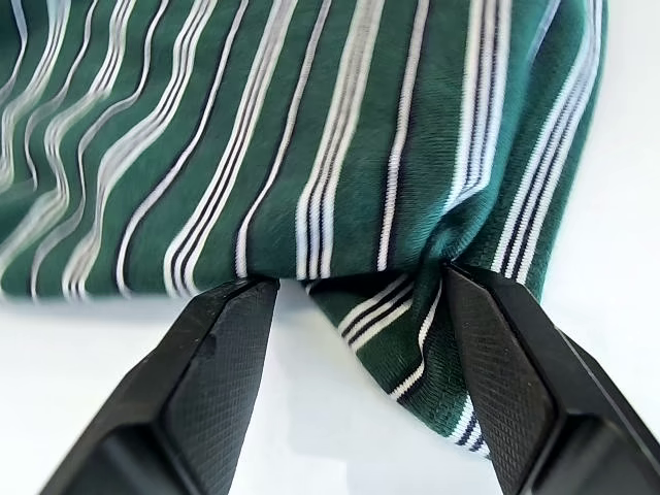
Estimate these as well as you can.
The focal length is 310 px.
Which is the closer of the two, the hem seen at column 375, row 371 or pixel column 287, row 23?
the hem seen at column 375, row 371

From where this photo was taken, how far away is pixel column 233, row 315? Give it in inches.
roughly 2.8 in

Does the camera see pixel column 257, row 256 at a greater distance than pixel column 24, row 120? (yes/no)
no

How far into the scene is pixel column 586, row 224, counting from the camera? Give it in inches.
roughly 4.0 in

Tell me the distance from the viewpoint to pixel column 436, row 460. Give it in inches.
roughly 3.9 in

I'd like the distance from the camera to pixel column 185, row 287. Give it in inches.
roughly 4.2 in

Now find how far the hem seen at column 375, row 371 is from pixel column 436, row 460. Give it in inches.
roughly 1.4 in

